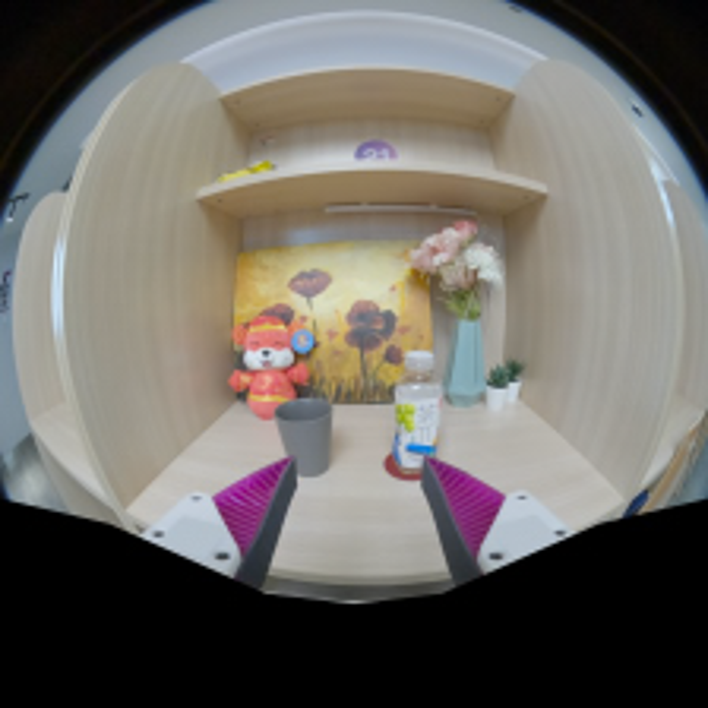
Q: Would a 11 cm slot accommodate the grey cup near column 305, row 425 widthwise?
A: Yes
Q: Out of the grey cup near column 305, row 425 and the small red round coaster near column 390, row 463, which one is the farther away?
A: The small red round coaster is deeper.
